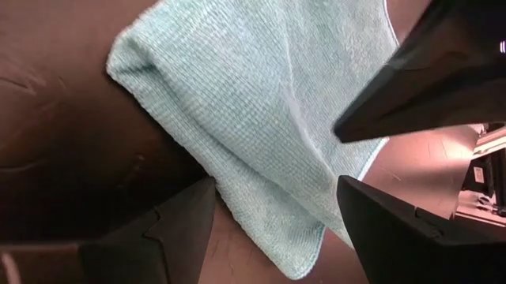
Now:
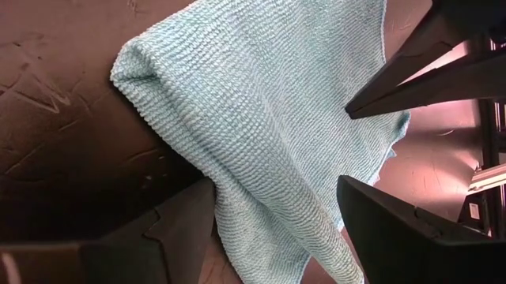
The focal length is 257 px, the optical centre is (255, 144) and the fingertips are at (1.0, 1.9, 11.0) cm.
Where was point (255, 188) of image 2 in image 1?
[263, 169]
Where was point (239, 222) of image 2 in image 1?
[251, 202]
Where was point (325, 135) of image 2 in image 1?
[332, 104]
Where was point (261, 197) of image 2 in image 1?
[270, 176]
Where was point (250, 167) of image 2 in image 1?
[256, 150]
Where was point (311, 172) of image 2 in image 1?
[322, 142]
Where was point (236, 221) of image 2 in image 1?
[246, 201]
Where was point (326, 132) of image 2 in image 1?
[333, 102]
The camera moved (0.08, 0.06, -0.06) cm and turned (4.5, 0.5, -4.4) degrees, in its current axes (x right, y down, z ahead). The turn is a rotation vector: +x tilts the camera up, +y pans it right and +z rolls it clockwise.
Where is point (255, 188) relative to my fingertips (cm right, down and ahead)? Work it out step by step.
In image 1: (263, 169)
Lens distortion: small
Corrected for the turn = (263, 169) rotated by (-4.5, -0.5, 4.4) degrees = (258, 190)
Disparity in x = 258 - 255 = 3 px, too small to triangulate
Depth by eye ≈ 10.6 cm
Right of the camera = (x - centre x) * depth / focal length = (255 - 255) * 10.6 / 257 = 0.0 cm
Down from the camera = (y - centre y) * depth / focal length = (188 - 144) * 10.6 / 257 = 1.8 cm
Offset = (right, down, depth) - fingertips = (0.0, 1.8, 10.6) - (1.0, 1.9, 11.0) = (-1.0, -0.1, -0.4) cm
Between the fingers? yes
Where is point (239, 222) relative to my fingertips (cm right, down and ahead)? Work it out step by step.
In image 1: (251, 202)
Lens distortion: small
Corrected for the turn = (251, 202) rotated by (-4.5, -0.5, 4.4) degrees = (243, 223)
Disparity in x = 243 - 239 = 4 px, too small to triangulate
Depth by eye ≈ 11.1 cm
Right of the camera = (x - centre x) * depth / focal length = (239 - 255) * 11.1 / 257 = -0.7 cm
Down from the camera = (y - centre y) * depth / focal length = (222 - 144) * 11.1 / 257 = 3.4 cm
Offset = (right, down, depth) - fingertips = (-0.7, 3.4, 11.1) - (1.0, 1.9, 11.0) = (-1.7, 1.5, 0.1) cm
Between the fingers? maybe
